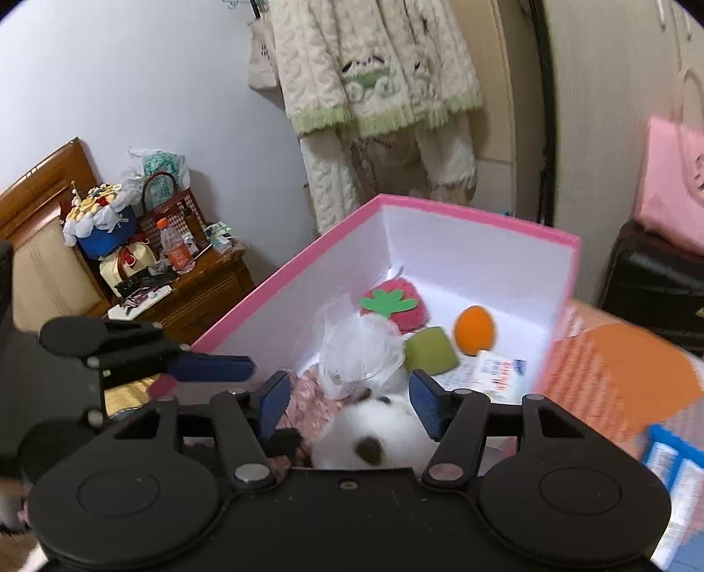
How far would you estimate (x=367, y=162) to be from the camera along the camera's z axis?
127.3 cm

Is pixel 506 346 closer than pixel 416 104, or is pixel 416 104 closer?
pixel 506 346

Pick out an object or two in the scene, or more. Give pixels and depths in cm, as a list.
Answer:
- green wedge [431,352]: 27.0 cm

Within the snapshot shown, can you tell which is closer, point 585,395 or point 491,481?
point 491,481

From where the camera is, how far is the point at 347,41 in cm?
55.7

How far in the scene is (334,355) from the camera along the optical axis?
23.6cm

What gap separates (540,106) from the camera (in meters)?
0.817

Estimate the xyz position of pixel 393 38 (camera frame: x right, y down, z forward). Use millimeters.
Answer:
(111, -655, 602)

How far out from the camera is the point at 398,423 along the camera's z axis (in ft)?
0.591

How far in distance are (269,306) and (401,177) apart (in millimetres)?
1123

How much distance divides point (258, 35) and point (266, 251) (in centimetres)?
91.8

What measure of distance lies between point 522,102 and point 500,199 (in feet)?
1.194

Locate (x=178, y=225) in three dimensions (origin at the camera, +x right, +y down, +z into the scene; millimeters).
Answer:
(-507, -239, 868)

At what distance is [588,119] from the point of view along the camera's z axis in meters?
0.556

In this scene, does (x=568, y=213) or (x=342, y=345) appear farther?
(x=568, y=213)

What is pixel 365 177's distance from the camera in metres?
1.322

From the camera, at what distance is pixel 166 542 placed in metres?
0.034

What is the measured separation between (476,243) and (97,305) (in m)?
1.045
